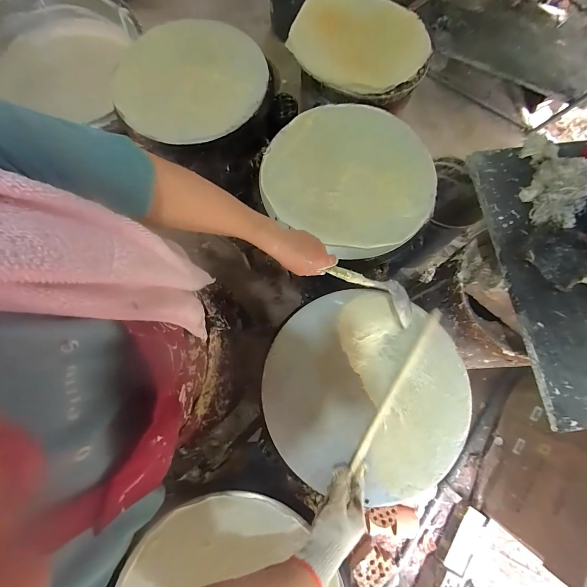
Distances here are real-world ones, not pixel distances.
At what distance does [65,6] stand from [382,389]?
5.080 ft

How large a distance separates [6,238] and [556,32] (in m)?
2.618

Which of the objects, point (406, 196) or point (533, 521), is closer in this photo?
point (406, 196)

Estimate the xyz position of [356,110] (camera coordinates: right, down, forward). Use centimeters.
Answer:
(15.1, -43.9, 72.9)

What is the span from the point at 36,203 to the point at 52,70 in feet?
4.565

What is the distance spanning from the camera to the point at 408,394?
0.576 metres

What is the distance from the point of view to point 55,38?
105.8 centimetres

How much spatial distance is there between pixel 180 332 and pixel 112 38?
1.296 m

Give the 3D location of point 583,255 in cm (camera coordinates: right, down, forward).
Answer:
(59.2, -7.7, 61.8)

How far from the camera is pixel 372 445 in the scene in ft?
1.819

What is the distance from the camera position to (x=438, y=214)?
1396mm

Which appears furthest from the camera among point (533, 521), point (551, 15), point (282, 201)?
point (551, 15)

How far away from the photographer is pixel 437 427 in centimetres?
56.1

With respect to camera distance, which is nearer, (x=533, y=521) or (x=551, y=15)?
(x=533, y=521)

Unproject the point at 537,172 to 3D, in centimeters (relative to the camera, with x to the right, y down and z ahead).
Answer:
(54.9, -27.4, 68.4)

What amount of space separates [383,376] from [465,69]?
208.8 centimetres

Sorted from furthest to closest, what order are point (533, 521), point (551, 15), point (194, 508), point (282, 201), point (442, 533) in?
point (551, 15) > point (442, 533) > point (533, 521) > point (282, 201) > point (194, 508)

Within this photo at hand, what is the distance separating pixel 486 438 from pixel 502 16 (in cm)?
209.6

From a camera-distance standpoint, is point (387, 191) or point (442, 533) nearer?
point (387, 191)

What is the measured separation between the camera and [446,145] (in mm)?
1652

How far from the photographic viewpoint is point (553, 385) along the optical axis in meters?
0.584

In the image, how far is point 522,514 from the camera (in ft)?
3.745

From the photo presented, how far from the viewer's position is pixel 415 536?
1207mm
